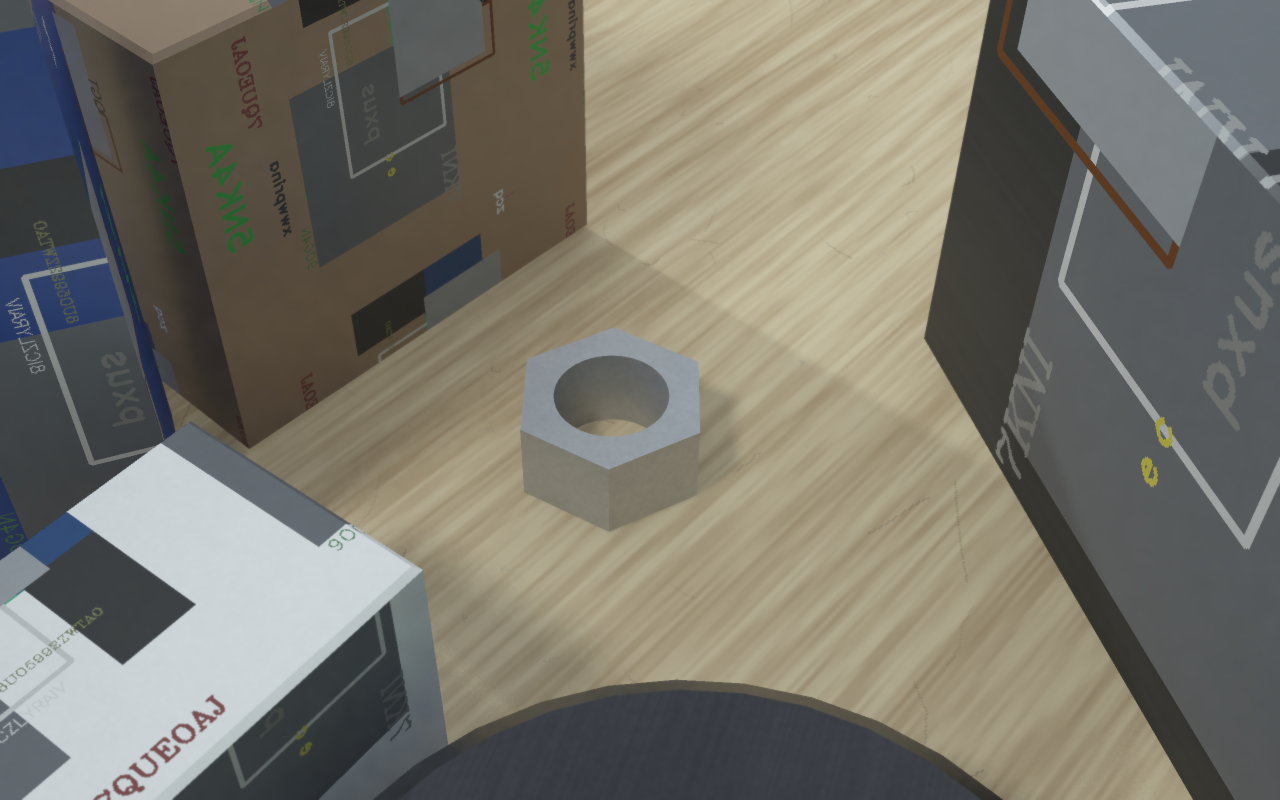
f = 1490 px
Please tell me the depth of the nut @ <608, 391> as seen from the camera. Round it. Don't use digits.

Twenty-three centimetres.

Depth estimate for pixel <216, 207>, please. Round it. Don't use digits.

Twenty centimetres.

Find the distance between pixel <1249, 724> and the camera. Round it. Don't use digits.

Seventeen centimetres.

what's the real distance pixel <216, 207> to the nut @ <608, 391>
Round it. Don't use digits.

Six centimetres.

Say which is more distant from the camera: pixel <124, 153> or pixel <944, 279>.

Pixel <944, 279>.

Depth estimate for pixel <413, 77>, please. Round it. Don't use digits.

Twenty-one centimetres.

